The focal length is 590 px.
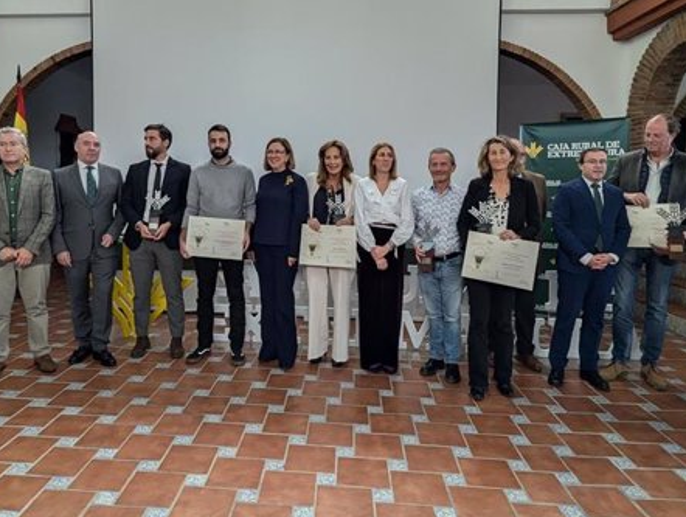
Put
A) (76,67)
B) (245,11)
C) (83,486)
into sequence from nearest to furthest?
(83,486), (245,11), (76,67)

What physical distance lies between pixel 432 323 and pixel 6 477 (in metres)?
2.53

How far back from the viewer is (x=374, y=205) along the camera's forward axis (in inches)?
145

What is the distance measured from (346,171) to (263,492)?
2.07 m

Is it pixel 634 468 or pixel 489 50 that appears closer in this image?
pixel 634 468

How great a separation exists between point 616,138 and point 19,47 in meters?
6.59

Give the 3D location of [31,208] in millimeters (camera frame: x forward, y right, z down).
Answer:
(3451, -1903, -302)

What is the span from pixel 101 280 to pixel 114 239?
294 mm

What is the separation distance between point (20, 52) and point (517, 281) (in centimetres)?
645

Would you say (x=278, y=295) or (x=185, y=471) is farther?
(x=278, y=295)

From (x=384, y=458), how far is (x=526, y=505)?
0.63m

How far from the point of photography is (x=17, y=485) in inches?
94.0

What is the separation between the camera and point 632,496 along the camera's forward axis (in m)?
2.55

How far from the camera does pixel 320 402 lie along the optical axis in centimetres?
343

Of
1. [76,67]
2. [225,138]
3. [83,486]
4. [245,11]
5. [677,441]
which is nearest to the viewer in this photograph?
[83,486]

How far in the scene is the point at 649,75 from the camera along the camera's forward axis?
246 inches

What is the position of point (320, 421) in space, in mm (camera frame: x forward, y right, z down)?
(3172, -125, 843)

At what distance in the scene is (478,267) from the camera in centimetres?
341

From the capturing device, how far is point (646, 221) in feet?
12.1

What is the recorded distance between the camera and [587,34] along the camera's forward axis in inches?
267

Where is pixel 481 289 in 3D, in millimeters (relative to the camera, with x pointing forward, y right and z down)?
(3458, 784, 167)

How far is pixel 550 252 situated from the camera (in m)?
5.15

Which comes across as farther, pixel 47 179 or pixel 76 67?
pixel 76 67
